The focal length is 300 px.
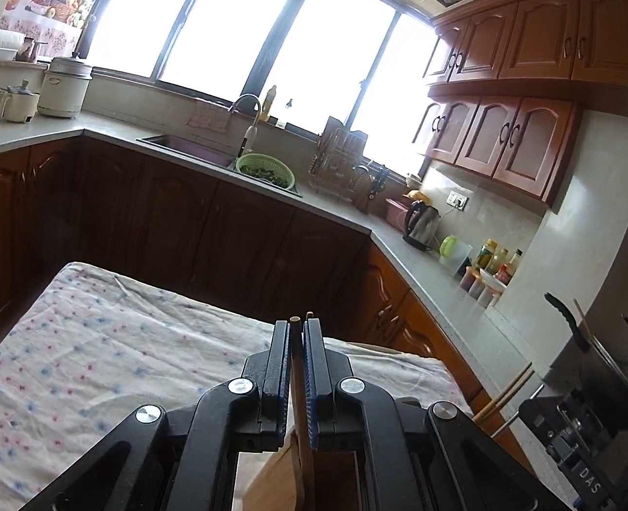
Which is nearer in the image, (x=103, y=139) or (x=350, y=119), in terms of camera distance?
(x=103, y=139)

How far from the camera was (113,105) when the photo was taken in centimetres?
140.7

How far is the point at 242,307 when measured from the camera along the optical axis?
144.9cm

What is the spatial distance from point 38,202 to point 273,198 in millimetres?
1027

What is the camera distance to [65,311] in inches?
11.89

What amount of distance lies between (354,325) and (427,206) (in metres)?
0.710

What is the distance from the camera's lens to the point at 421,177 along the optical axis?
207.4 cm

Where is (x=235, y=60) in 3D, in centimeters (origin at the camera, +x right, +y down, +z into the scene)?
(-48.4, -126.0, 160.3)

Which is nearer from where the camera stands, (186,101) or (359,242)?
(359,242)

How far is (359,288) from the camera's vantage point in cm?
130.7

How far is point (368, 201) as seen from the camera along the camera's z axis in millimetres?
1693

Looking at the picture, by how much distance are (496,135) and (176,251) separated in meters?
1.546

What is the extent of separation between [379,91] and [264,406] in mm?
2152

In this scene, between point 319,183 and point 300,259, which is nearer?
point 300,259

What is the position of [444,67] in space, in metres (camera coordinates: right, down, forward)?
(0.776, -1.074, 1.380)

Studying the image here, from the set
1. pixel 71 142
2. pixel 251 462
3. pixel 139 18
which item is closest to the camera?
pixel 251 462

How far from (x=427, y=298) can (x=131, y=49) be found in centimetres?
224.1

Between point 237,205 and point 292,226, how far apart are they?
0.255 metres

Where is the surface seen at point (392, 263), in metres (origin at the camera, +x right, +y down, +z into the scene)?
(0.298, 0.031, 1.118)

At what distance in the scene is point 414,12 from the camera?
60.35 inches

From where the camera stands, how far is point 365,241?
4.511 feet

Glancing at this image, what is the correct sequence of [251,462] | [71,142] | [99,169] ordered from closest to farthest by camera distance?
[251,462]
[71,142]
[99,169]

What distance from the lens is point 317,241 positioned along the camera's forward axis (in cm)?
135.4
